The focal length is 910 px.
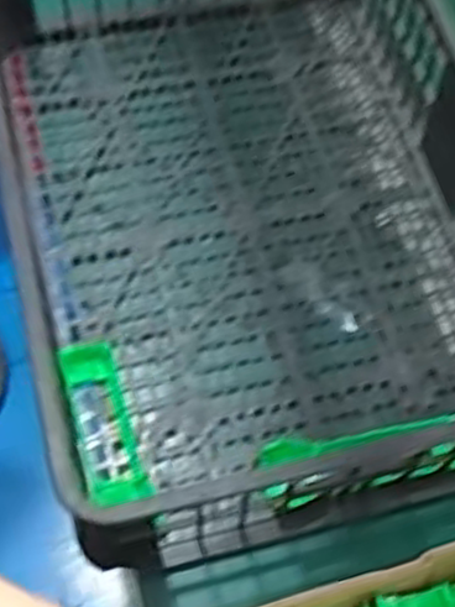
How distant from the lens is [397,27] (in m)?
0.885

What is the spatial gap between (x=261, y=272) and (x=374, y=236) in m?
0.114

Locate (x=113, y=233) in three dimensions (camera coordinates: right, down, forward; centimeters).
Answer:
(-10.4, -6.4, 84.4)

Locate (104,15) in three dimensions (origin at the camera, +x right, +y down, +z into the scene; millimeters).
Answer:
(-127, -298, 969)

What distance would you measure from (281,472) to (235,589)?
14.3 cm

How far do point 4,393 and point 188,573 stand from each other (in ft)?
3.111

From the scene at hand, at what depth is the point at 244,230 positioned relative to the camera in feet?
2.755

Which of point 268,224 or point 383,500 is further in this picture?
point 268,224

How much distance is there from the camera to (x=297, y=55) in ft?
3.126

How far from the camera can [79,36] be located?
0.960 metres

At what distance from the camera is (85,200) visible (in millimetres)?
863

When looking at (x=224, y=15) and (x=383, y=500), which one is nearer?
(x=383, y=500)

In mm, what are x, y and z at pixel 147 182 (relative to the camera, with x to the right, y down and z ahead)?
(-75, -114, 874)

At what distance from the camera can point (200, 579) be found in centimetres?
67.8

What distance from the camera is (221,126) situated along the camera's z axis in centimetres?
90.8

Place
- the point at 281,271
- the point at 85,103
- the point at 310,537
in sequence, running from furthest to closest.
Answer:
the point at 85,103
the point at 281,271
the point at 310,537

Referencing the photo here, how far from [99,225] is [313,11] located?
0.346 meters

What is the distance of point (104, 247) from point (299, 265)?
6.97 inches

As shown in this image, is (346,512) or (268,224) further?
(268,224)

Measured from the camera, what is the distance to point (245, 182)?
0.874m

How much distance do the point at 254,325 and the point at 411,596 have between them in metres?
0.270

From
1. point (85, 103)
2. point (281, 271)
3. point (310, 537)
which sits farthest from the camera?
point (85, 103)

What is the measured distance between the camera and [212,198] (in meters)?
0.864
